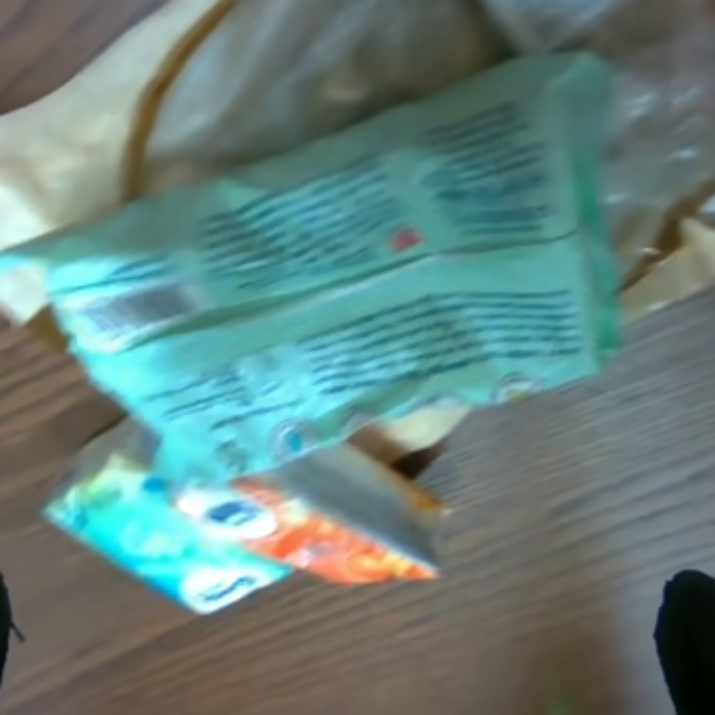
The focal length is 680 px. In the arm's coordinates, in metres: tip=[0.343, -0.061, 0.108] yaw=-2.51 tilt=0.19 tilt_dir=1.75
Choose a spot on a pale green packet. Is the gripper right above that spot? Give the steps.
Pale green packet: pixel (370, 282)
Going straight down, the gripper lands at: (363, 350)
Gap right in the image ≈ 0.000 m
Gap up in the image ≈ 0.017 m
Image right, in the arm's axes = (cos(yaw), sin(yaw)) = (cos(-2.51), sin(-2.51)) = (-0.807, -0.590)
Image up, in the arm's axes = (-sin(yaw), cos(yaw)) = (0.590, -0.807)
Move = gap right · image right + gap up · image up = 0.000 · (-0.807, -0.590) + 0.017 · (0.590, -0.807) = (0.010, -0.014) m
Goal = tip + move = (0.343, -0.061) + (0.010, -0.014) = (0.353, -0.075) m
Length of the move = √(0.010² + (-0.014)²) = 0.017 m
Lined up (within 0.02 m)? 0.017 < 0.02, so yes
